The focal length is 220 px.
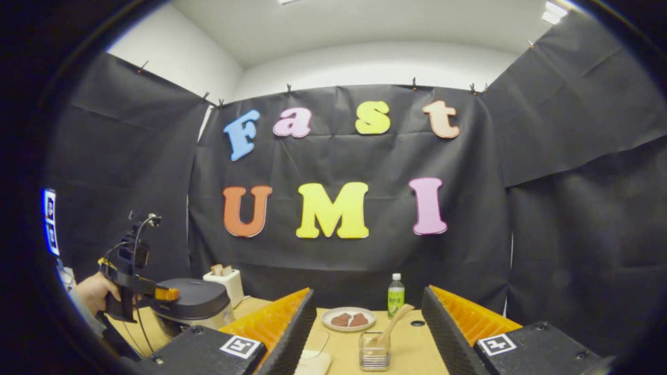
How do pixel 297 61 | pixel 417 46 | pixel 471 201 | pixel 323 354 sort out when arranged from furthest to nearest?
pixel 297 61, pixel 417 46, pixel 471 201, pixel 323 354

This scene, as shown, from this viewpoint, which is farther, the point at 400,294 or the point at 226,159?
the point at 226,159

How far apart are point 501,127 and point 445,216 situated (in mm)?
697

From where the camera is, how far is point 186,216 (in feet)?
3.711

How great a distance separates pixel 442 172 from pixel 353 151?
19.21 inches

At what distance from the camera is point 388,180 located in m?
1.063

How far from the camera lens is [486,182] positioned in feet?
3.024

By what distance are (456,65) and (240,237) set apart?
226.9 centimetres

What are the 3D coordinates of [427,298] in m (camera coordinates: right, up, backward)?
(0.065, -0.089, -0.124)

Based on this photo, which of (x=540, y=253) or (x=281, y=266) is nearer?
(x=540, y=253)

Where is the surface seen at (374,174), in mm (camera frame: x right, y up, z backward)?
(206, 76, -1095)

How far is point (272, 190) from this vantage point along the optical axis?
1161 mm

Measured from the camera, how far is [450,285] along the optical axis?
83.1 centimetres

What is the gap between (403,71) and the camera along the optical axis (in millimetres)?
1562

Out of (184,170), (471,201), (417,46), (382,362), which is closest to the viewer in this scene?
(382,362)

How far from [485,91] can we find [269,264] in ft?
5.823

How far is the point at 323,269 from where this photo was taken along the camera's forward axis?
967 millimetres

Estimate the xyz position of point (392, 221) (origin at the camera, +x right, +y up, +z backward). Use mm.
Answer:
(279, -183, -982)

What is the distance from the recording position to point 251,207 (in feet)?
3.781

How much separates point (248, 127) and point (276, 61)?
1.427 m

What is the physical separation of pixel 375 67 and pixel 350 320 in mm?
2082

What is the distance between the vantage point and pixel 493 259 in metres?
0.795
